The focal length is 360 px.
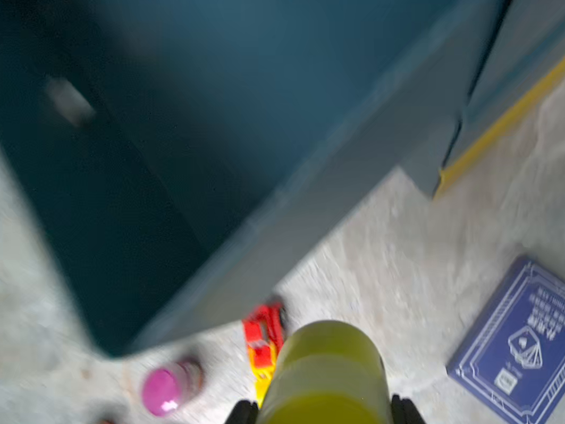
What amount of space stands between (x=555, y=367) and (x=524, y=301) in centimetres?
4.0

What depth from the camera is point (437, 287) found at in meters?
0.252

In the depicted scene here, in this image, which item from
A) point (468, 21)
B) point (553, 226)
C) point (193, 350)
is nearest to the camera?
point (468, 21)

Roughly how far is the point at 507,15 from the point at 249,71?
0.090m

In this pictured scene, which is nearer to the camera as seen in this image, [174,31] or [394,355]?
[174,31]

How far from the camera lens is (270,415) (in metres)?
0.069

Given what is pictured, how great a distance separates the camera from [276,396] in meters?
0.072

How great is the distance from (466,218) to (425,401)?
0.413ft

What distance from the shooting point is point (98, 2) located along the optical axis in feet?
0.562

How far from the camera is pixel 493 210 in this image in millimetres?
249

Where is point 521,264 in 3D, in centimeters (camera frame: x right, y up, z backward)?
(16.0, -3.3, -22.5)

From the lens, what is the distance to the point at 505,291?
0.223 metres

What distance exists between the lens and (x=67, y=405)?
12.75 inches

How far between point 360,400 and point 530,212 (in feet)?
0.796

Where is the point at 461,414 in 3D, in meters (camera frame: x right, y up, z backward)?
(0.124, -0.130, -0.234)

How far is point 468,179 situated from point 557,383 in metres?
0.137

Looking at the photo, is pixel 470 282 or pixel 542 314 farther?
pixel 470 282

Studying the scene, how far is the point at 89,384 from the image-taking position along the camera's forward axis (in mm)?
321

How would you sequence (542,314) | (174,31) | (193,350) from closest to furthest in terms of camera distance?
(174,31), (542,314), (193,350)

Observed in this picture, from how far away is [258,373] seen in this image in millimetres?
260

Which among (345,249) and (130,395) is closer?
(345,249)

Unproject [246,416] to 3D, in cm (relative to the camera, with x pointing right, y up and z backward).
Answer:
(-0.7, -4.1, -7.7)

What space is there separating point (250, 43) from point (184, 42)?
31 millimetres
